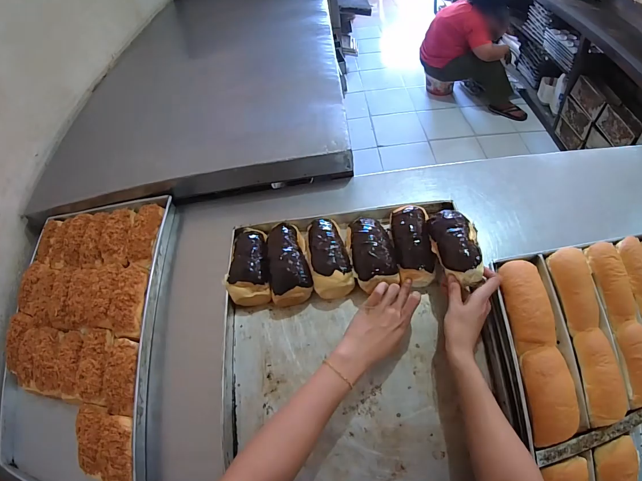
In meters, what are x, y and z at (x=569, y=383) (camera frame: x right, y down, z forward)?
(0.307, 0.190, 0.338)

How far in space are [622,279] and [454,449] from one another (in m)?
0.355

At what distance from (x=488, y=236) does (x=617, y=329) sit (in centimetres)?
28.7

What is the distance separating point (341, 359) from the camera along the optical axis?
1.364 feet

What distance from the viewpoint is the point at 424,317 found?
519 mm

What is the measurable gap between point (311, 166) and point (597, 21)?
1.664m

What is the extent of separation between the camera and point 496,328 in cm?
45.1

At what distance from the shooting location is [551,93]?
63.45 inches

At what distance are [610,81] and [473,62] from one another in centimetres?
79.6

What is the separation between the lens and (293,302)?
0.547 metres

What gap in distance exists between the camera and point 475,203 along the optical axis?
621 mm

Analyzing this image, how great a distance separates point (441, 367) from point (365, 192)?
0.357 meters

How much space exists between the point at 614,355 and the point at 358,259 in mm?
415

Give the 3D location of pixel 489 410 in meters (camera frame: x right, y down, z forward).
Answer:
(0.194, 0.209, 0.350)

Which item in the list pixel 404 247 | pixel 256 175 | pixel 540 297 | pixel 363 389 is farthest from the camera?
pixel 256 175

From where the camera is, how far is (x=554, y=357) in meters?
0.363

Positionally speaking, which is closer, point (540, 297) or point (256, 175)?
point (540, 297)

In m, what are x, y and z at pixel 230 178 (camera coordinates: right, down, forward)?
(-0.189, -0.124, 0.701)

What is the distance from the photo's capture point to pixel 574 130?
142.0cm

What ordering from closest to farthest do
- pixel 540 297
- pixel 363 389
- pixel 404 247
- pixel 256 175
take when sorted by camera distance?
1. pixel 540 297
2. pixel 363 389
3. pixel 404 247
4. pixel 256 175

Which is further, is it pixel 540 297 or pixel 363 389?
pixel 363 389

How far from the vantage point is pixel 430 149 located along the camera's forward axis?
173.3 cm

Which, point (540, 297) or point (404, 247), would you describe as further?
point (404, 247)
